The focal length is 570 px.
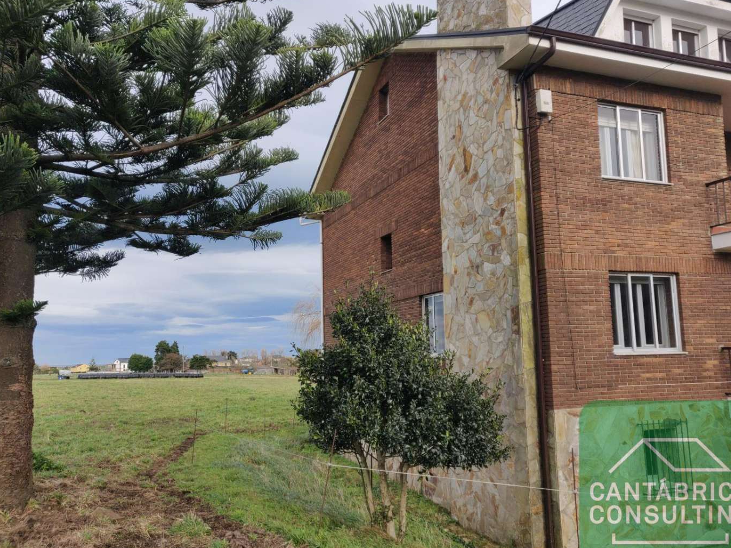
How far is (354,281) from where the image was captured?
47.6ft

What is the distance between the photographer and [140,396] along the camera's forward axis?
2638cm

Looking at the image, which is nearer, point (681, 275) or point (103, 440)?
point (681, 275)

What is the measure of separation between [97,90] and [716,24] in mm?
12430

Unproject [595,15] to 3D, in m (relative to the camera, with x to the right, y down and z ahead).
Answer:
(4.31, -4.85, 10.86)

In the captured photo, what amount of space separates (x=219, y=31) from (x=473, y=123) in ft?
15.4

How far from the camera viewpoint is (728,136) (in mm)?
11997

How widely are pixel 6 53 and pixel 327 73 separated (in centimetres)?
392

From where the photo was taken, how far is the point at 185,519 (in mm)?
7254

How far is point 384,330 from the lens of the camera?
776cm

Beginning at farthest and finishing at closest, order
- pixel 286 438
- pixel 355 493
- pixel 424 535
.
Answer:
pixel 286 438 > pixel 355 493 > pixel 424 535

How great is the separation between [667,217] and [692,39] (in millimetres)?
5423

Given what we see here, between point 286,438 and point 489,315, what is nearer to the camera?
point 489,315

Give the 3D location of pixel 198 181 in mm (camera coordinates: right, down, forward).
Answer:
(-2740, -1515, 9398)

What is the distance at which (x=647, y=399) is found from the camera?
8.73 meters

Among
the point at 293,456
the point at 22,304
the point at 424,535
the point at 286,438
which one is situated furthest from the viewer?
the point at 286,438

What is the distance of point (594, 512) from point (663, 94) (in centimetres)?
683

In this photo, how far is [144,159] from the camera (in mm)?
9027

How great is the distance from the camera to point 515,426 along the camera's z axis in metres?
8.47

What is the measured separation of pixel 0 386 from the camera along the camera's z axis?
7.17 m

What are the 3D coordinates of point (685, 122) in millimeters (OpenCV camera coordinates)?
(5455, -2592, 9853)

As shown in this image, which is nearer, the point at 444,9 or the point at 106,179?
the point at 106,179

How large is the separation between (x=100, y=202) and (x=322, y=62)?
4.19 metres
